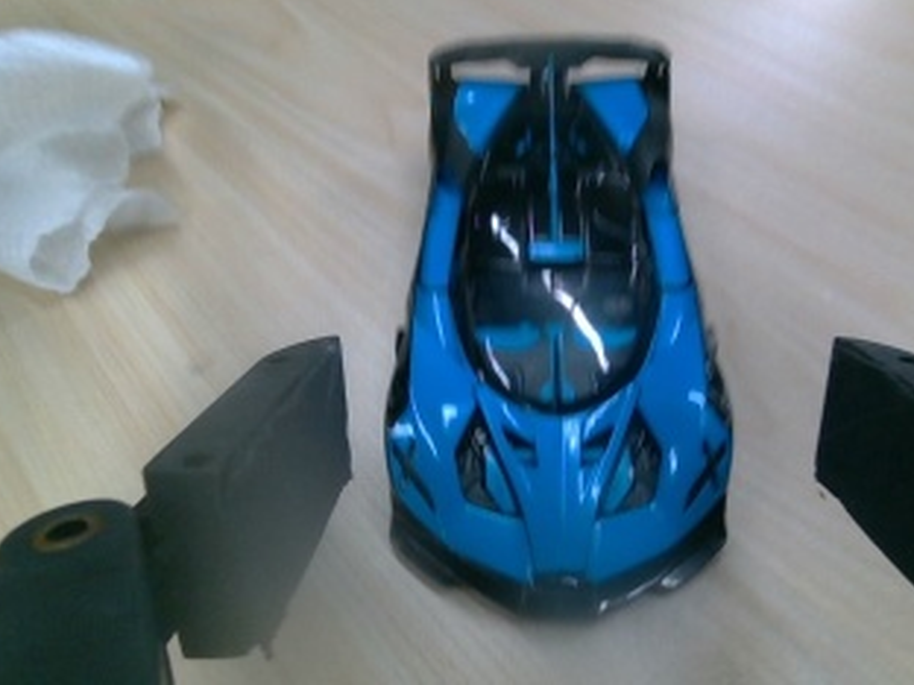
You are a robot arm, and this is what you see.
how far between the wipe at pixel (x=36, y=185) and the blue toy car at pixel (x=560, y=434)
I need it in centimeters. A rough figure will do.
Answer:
17
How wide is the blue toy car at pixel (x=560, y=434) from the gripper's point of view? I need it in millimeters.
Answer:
60
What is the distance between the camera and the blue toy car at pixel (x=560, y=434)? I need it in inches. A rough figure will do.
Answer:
5
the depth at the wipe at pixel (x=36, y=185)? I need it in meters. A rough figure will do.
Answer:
0.18
